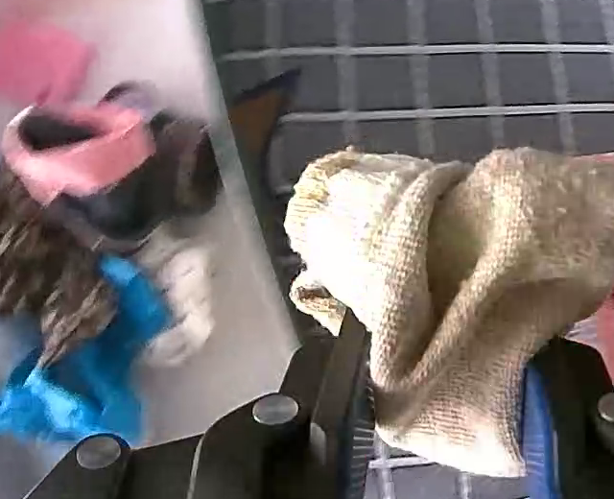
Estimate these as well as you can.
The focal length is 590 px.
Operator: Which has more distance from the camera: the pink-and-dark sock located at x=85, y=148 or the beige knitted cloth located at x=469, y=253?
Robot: The pink-and-dark sock is the farther one.
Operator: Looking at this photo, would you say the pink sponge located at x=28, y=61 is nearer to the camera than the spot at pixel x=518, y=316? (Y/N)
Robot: N.
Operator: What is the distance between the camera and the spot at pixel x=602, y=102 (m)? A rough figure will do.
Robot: Close to 0.31 meters.
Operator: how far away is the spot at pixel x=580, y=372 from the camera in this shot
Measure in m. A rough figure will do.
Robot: Its depth is about 0.09 meters.
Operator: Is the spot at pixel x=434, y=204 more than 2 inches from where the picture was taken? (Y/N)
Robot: Y.
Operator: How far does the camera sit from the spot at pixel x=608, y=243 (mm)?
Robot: Estimated at 83 millimeters.
